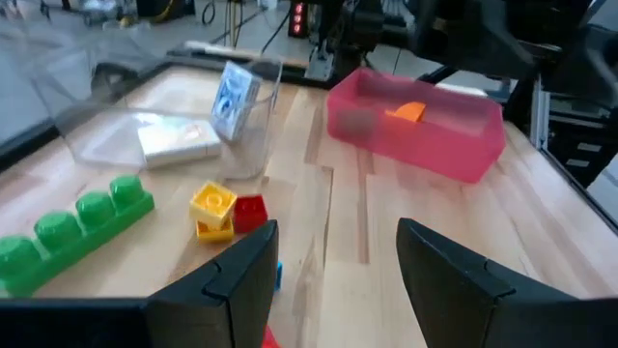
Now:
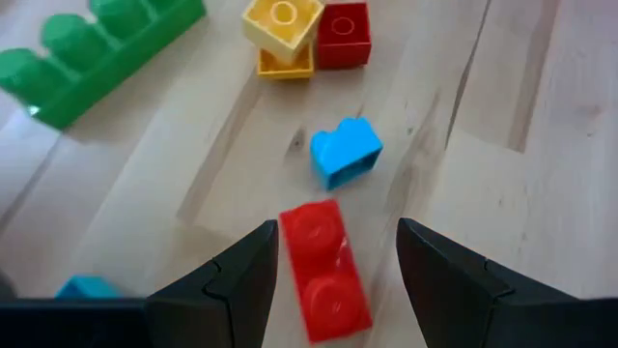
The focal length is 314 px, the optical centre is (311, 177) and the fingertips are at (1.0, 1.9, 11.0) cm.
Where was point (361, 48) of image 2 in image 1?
[262, 217]
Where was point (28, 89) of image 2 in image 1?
[9, 266]
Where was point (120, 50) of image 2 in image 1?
[88, 234]
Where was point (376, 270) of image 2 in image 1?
out of view
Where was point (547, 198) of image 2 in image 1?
[389, 287]
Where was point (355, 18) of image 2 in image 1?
[256, 203]
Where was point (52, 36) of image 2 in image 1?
[45, 224]
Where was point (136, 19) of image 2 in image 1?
[107, 214]
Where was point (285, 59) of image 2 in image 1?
[215, 225]
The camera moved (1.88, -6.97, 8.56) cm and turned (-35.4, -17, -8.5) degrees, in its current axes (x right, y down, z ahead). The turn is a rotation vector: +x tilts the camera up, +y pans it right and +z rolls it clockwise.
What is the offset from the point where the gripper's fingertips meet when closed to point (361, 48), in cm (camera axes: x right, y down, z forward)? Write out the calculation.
Same point in image 1: (262, 217)
Lens distortion: small
Without the rotation = (262, 217) rotated by (35.4, 17, 8.5) degrees = (369, 7)
Shift in y = 7 - 48 = -41 px
Pixels from centre = 7 - 177 = -170 px
Depth = (focal length * move down - pixels from centre * move ahead) / shift = (314 * (-6.97) - (-170) * 8.56) / (-41) = (-2188.58 - (-1455.2)) / (-41) = -733.38 / (-41) = 17.9 cm
Right of the camera = (x - centre x) * depth / focal length = (361 - 311) * 17.9 / 314 = 2.9 cm
Down from the camera = (y - centre y) * depth / focal length = (48 - 177) * 17.9 / 314 = -7.4 cm
Offset = (right, down, depth) - fingertips = (2.9, -7.4, 17.9) - (1.0, 1.9, 11.0) = (1.9, -9.3, 6.9) cm
Between the fingers? no
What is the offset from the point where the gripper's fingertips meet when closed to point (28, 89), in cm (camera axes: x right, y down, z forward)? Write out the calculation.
Same point in image 1: (9, 266)
Lens distortion: small
Without the rotation = (9, 266) rotated by (35.4, 17, 8.5) degrees = (147, 33)
Shift in x = 147 - 28 = 119 px
Pixels from centre = 147 - 311 = -164 px
Depth = (focal length * move right - pixels from centre * move ahead) / shift = (314 * 1.88 - (-164) * 8.56) / 119 = (590.32 - (-1403.84)) / 119 = 1994.16 / 119 = 16.8 cm
Right of the camera ≈ -15.4 cm
Down from the camera ≈ -4.7 cm
Offset = (right, down, depth) - fingertips = (-15.4, -4.7, 16.8) - (1.0, 1.9, 11.0) = (-16.4, -6.6, 5.8) cm
Between the fingers? no
